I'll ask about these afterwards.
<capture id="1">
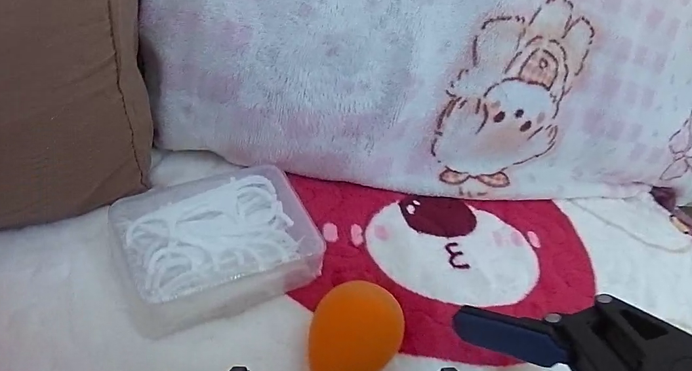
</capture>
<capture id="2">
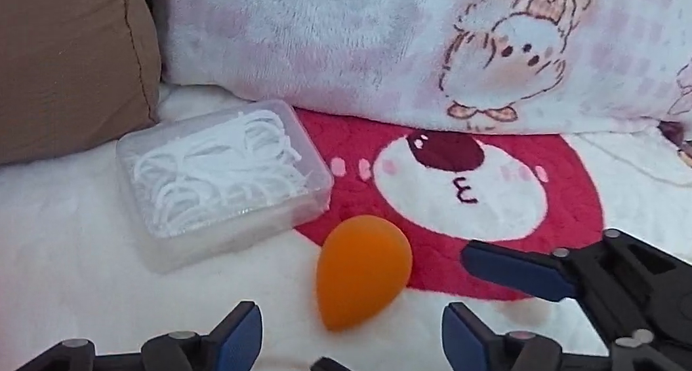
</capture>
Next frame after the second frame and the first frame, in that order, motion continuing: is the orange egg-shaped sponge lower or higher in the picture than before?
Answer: lower
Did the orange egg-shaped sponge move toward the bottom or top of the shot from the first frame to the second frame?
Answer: top
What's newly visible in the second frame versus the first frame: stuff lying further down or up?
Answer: down
